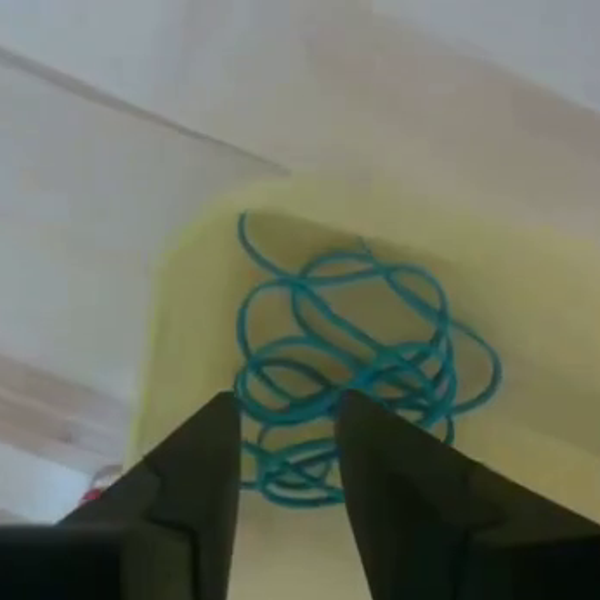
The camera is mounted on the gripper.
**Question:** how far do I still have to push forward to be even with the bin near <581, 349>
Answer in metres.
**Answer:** 0.057 m ahead.

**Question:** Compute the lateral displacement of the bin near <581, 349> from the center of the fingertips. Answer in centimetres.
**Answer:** Maybe 9.3 cm right.

